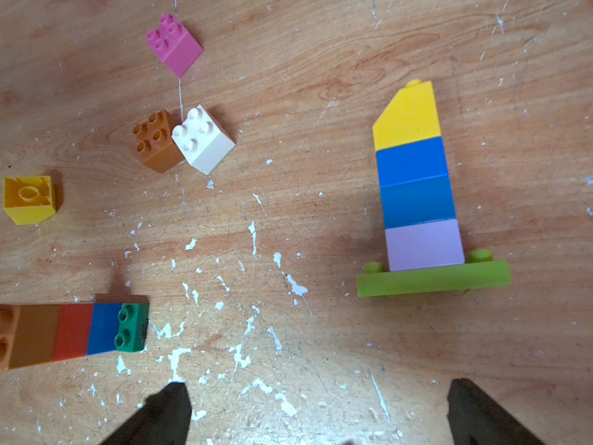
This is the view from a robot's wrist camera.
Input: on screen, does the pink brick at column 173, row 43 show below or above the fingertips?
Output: above
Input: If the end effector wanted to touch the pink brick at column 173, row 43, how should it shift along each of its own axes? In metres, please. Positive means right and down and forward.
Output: -0.12, -0.12, 0.20
